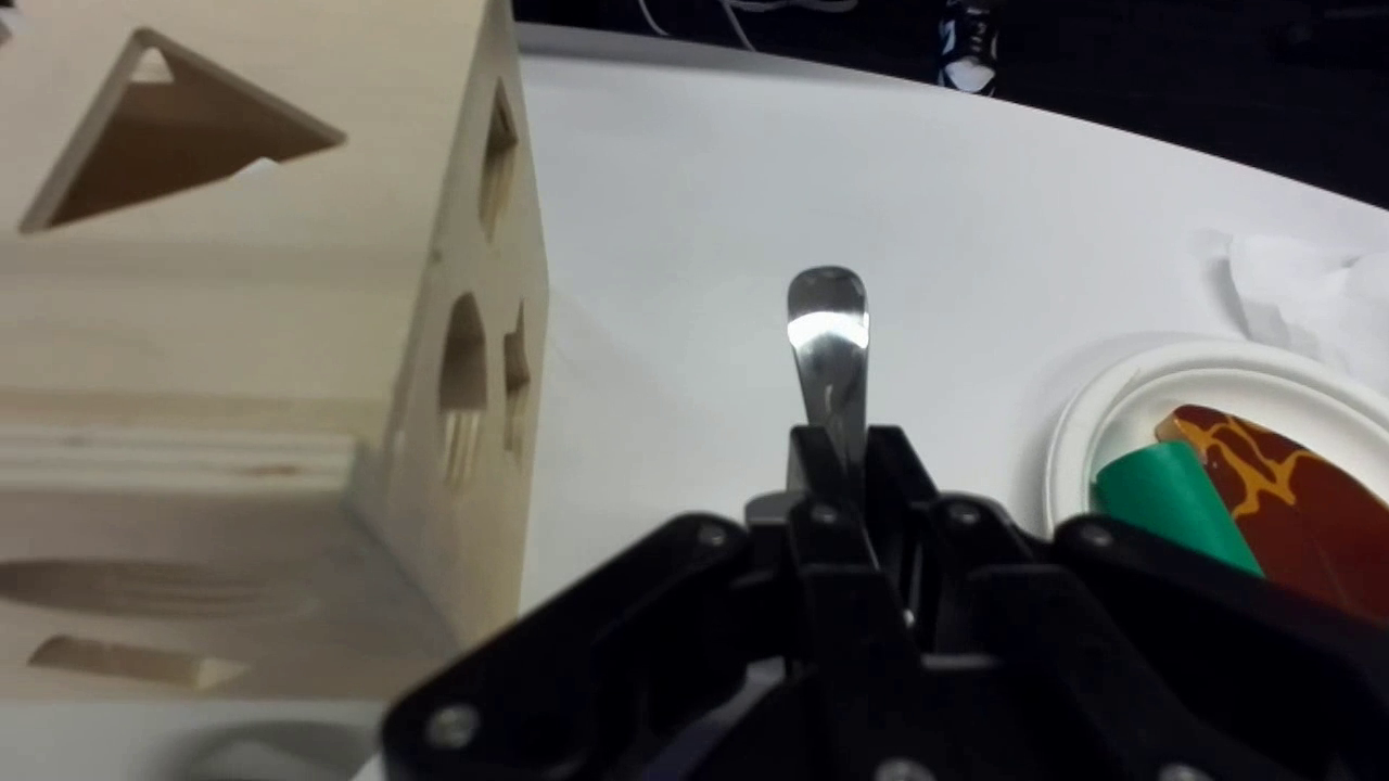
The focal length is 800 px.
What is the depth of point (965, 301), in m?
0.296
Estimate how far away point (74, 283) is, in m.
0.114
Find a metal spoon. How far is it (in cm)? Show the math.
Position in the image: (830, 335)
Endpoints: (797, 367), (866, 367)
Size in pixels = 866 - 797 = 69 px
Actual size ≈ 1.6 cm
Depth = focal length · actual size / size in pixels = 800 · 1.6 / 69 = 18.6 cm
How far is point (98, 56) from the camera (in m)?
0.139
